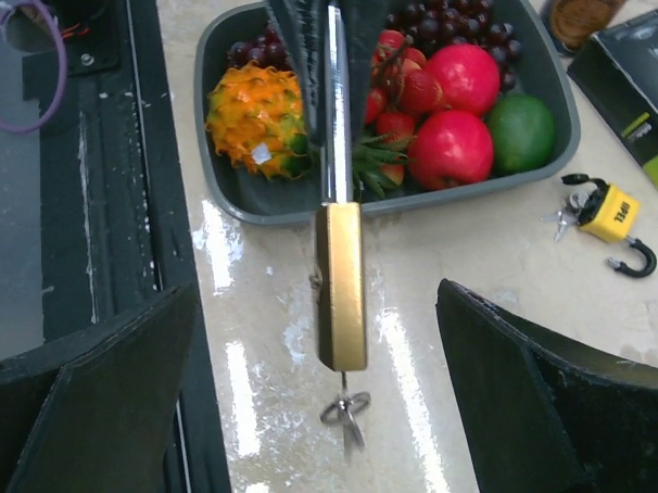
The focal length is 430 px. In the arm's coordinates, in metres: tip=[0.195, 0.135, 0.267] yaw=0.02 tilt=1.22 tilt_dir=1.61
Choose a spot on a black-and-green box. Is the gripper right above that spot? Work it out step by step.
Black-and-green box: pixel (612, 68)
Spot straight below the gripper: (315, 290)
Error right in the image: about 0.288 m
Error up in the image: about 0.270 m
Image right, in the arm's axes = (cos(yaw), sin(yaw)) = (cos(0.02), sin(0.02)) = (1.000, 0.020)
Image up, in the arm's axes = (-sin(yaw), cos(yaw)) = (-0.020, 1.000)
Move = error right * image right + error up * image up = 0.288 * (1.000, 0.020) + 0.270 * (-0.020, 1.000) = (0.283, 0.276) m
Target = tip + move = (0.195, 0.135) + (0.283, 0.276) = (0.478, 0.411) m
Length of the move = sqrt(0.283^2 + 0.276^2) = 0.395 m
Lined up (within 0.02 m)? 0.395 >= 0.02, so no
